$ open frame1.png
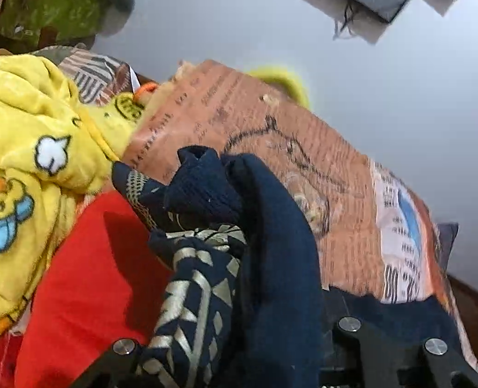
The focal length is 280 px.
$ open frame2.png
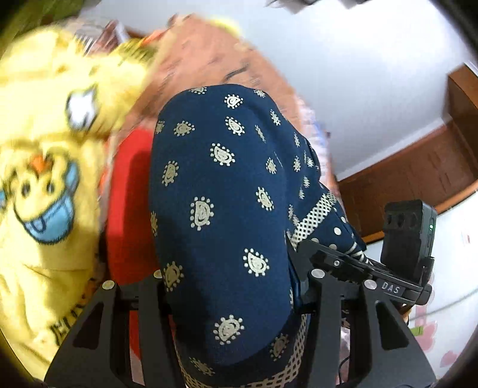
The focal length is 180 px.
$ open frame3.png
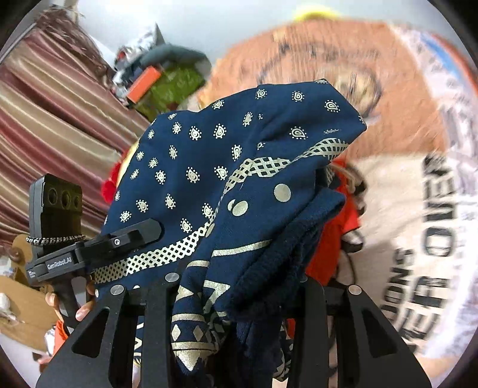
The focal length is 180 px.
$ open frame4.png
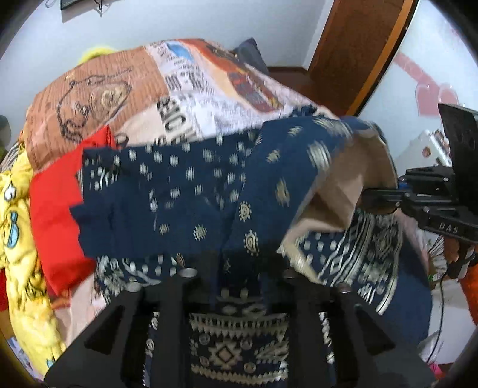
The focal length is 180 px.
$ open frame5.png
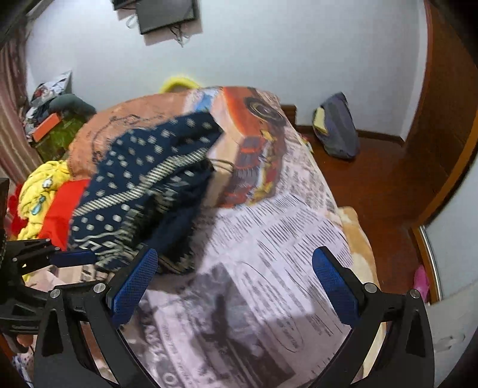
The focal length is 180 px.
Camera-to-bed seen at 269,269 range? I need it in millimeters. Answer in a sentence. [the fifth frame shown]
The bed seen at 269,269 is at a depth of 212 millimeters.

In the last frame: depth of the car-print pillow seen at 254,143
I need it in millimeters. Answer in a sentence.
The camera is separated from the car-print pillow seen at 254,143 by 441 millimeters.

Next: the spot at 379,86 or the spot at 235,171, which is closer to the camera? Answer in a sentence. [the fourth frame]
Of the spot at 379,86 and the spot at 235,171, the one in front from the camera's view is the spot at 235,171.

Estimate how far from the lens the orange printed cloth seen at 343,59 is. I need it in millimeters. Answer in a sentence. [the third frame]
From where the picture was taken, the orange printed cloth seen at 343,59 is about 183 millimeters away.

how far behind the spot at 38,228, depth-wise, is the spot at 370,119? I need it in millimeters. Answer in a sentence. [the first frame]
Measured from the camera, the spot at 370,119 sits behind the spot at 38,228 by 944 millimeters.

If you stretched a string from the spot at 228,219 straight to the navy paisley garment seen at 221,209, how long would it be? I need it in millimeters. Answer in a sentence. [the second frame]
The segment joining the spot at 228,219 and the navy paisley garment seen at 221,209 has a length of 5 millimeters.

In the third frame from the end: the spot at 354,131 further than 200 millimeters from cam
No.

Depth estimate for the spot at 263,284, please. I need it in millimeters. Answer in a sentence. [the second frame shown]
The spot at 263,284 sits 64 millimeters from the camera.

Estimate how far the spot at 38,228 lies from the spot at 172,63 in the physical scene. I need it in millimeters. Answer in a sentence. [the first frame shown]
The estimated distance from the spot at 38,228 to the spot at 172,63 is 1221 millimeters.

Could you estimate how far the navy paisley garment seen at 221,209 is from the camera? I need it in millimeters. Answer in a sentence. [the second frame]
Measured from the camera, the navy paisley garment seen at 221,209 is 73 millimeters away.

